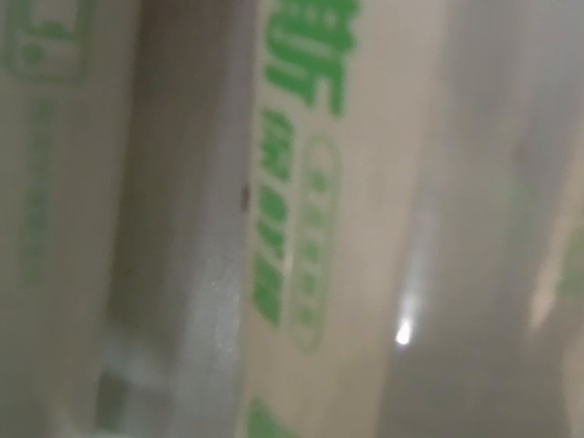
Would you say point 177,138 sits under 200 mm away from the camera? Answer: yep
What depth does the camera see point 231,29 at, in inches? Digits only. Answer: 3.4
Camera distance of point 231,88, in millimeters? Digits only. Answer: 89
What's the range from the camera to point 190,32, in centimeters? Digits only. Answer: 8.9
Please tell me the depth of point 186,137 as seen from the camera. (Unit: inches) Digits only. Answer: 3.7
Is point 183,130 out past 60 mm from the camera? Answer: yep
